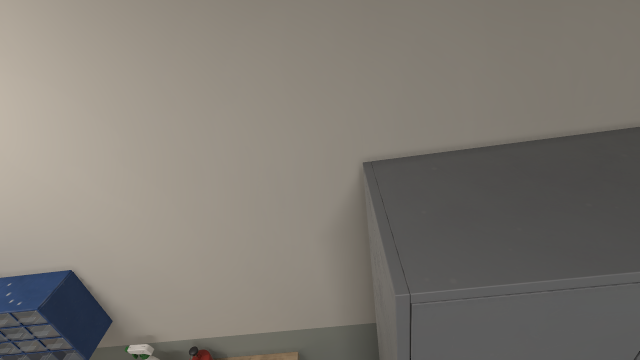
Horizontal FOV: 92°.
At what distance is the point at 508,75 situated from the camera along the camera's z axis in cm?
76.1

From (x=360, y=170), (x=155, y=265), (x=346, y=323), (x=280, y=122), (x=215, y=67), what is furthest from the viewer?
(x=346, y=323)

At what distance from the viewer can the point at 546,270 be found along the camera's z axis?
0.499m

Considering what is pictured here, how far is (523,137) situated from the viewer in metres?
0.847

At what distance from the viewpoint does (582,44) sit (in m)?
0.725

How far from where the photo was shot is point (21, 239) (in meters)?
1.037

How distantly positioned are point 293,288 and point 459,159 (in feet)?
2.418

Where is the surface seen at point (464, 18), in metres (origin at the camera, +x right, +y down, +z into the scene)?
(0.322, -0.359, 0.697)

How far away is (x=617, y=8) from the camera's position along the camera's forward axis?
687mm

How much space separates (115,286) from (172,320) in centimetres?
26.0

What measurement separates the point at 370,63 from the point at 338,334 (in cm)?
108.9

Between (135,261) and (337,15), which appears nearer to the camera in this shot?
(337,15)

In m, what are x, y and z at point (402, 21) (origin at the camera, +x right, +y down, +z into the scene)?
(0.184, -0.354, 0.700)

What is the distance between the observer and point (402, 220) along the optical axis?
65.0 cm

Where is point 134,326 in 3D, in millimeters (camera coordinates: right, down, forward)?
(-762, 602, 1286)

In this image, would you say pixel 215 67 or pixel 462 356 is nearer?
pixel 462 356

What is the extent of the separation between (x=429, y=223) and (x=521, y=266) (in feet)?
0.557

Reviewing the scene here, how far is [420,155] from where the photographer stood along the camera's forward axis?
867mm

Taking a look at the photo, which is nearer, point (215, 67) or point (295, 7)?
point (295, 7)

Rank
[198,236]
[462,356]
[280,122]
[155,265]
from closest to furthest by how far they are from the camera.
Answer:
[462,356], [280,122], [198,236], [155,265]

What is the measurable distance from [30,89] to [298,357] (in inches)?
51.80

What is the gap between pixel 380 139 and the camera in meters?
0.850

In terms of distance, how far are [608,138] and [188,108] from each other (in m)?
1.078
